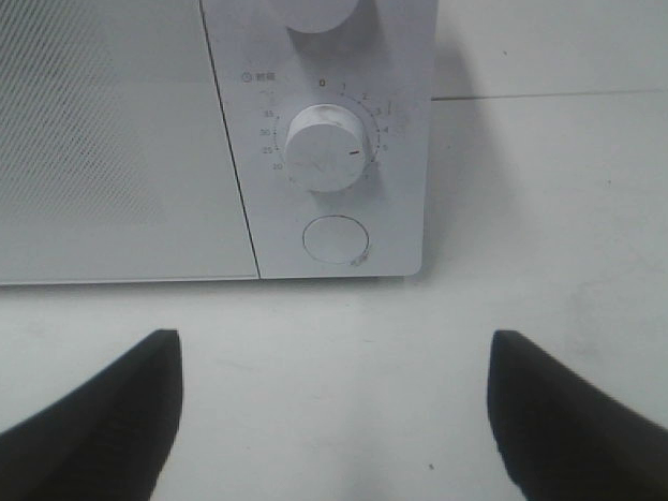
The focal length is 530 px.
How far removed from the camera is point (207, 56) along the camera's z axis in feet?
0.73

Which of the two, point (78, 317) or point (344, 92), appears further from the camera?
point (78, 317)

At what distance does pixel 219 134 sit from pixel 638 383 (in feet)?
0.78

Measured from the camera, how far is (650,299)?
307 mm

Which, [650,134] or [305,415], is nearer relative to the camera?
[305,415]

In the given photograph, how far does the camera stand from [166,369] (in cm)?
10.8

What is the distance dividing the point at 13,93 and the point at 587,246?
32.8 centimetres

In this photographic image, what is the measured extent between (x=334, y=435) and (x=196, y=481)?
0.210 feet

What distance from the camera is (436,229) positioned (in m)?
0.36

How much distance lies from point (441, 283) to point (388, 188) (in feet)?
0.28

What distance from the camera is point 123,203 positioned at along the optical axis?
279 millimetres

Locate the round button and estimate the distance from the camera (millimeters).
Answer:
(337, 239), 288 millimeters

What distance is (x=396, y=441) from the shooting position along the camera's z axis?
9.91 inches

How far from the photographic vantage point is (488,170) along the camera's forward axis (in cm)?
41.1

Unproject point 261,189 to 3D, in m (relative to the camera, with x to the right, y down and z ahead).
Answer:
(-0.037, -0.031, 0.268)

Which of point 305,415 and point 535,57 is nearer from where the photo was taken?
point 305,415

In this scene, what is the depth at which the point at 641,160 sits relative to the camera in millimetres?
412

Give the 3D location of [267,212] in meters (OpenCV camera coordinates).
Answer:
(-0.035, -0.020, 0.278)
